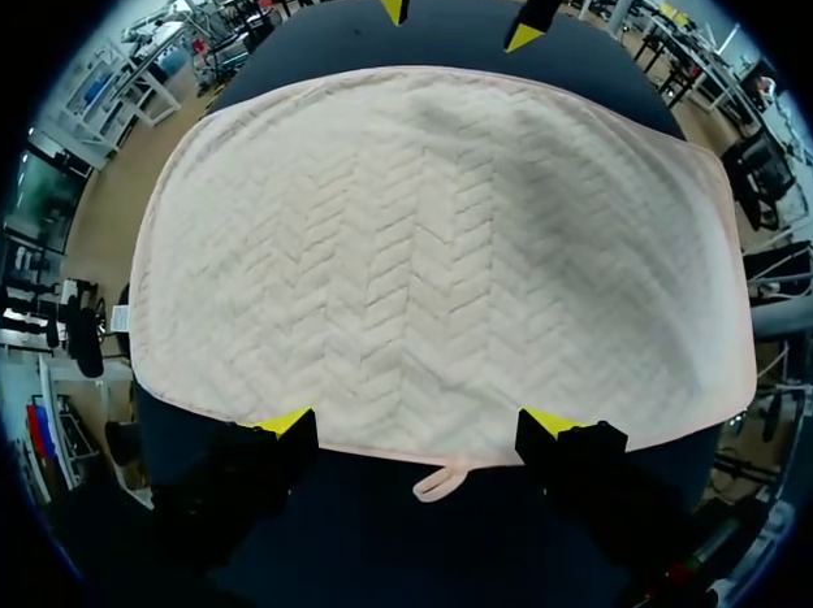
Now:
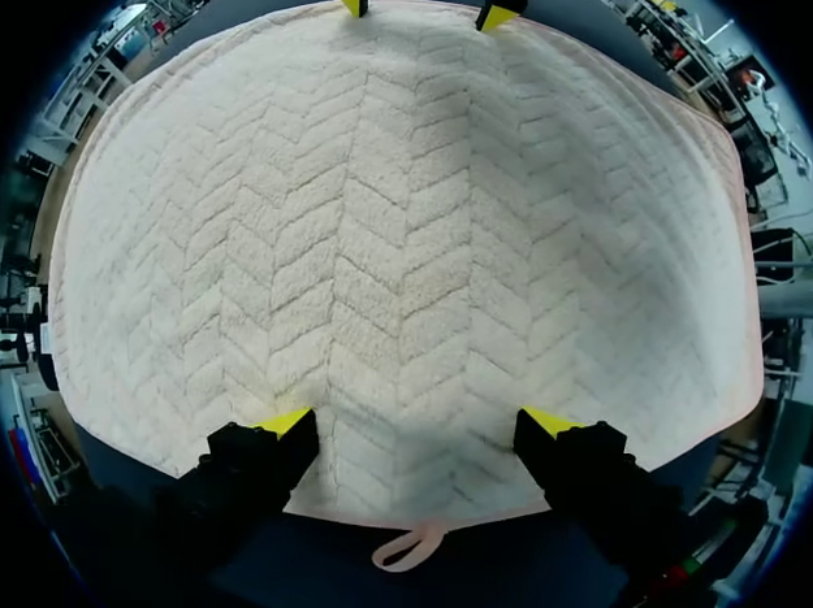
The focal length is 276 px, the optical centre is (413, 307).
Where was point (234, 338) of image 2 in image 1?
[337, 320]
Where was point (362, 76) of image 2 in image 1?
[420, 149]
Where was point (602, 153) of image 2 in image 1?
[589, 200]
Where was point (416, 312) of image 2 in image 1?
[457, 308]
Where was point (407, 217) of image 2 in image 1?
[453, 251]
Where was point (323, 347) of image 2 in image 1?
[399, 327]
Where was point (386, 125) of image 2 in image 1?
[439, 189]
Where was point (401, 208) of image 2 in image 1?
[449, 245]
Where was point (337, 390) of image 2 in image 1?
[406, 354]
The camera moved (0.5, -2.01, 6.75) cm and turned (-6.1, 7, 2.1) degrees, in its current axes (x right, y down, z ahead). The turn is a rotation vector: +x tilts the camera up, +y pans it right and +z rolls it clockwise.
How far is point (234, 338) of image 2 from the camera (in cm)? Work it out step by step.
Match in image 1: (337, 320)
Lens distortion: too large to triangulate
Depth ~ 9.7 cm
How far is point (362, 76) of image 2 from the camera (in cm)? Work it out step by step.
Match in image 1: (420, 149)
Lens distortion: too large to triangulate
Depth ~ 10.4 cm
